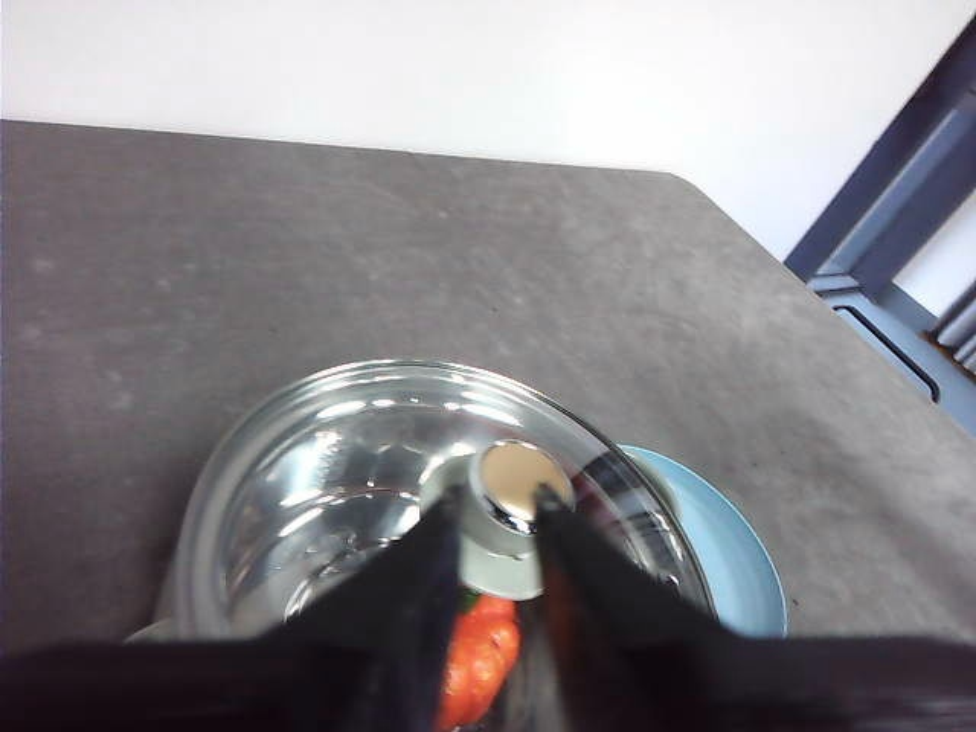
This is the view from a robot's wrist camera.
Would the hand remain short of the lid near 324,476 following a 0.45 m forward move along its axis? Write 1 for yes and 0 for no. 0
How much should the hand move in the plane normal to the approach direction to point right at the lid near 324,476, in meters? To center the lid near 324,476 on the tool axis, the gripper moves 0.091 m left and 0.107 m down.
